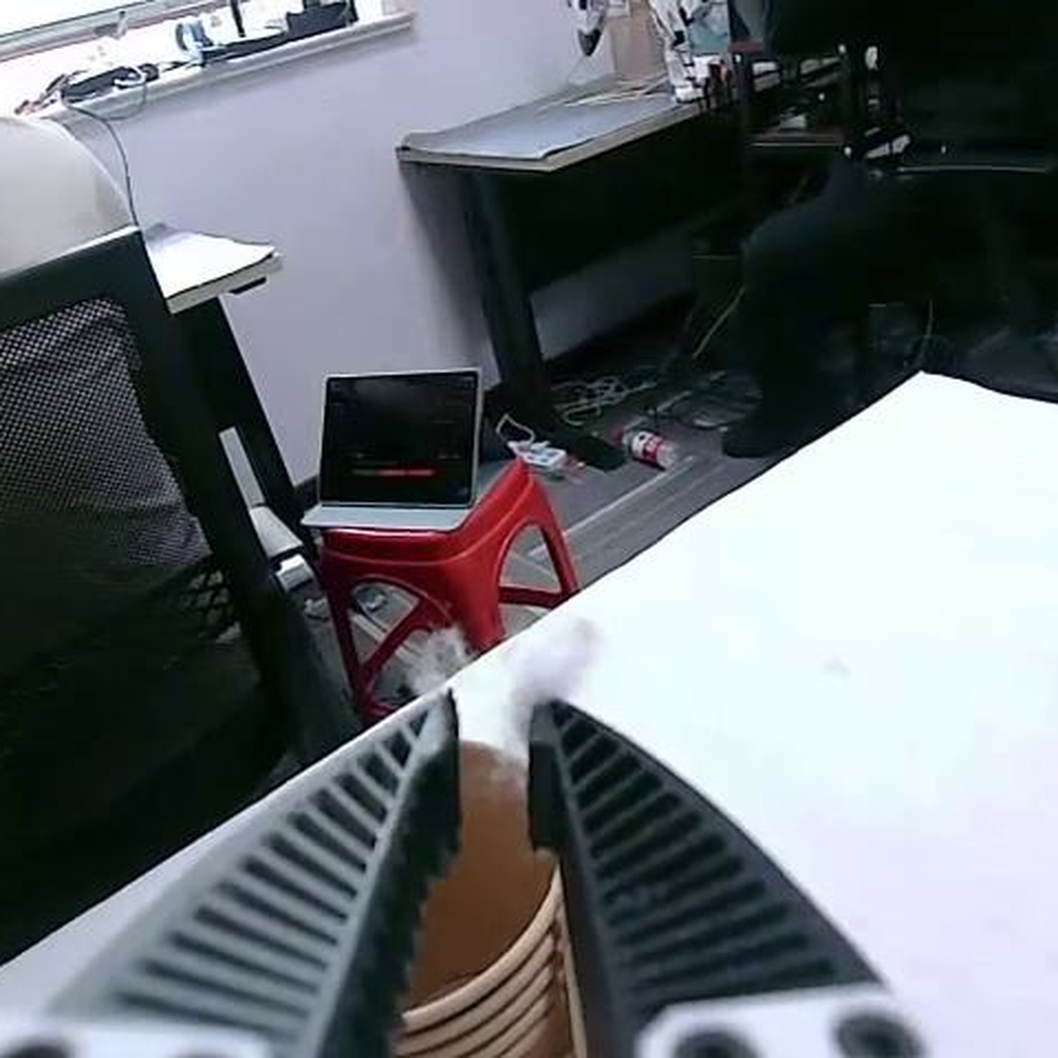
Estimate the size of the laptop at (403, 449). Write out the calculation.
Actual size ≈ 21.8 cm
Edges: (403, 373), (403, 530)
Apparent size = 530 − 373 = 157 px
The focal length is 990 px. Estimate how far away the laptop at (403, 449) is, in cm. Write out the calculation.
Depth = focal length × actual size ÷ apparent size = 990 × 21.8 ÷ 157 = 137.5 cm
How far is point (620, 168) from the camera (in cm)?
236.2
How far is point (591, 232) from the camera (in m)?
2.373
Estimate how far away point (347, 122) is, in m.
2.064
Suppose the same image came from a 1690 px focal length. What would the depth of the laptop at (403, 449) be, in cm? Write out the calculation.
Depth = focal length × actual size ÷ apparent size = 1690 × 21.8 ÷ 157 = 234.7 cm
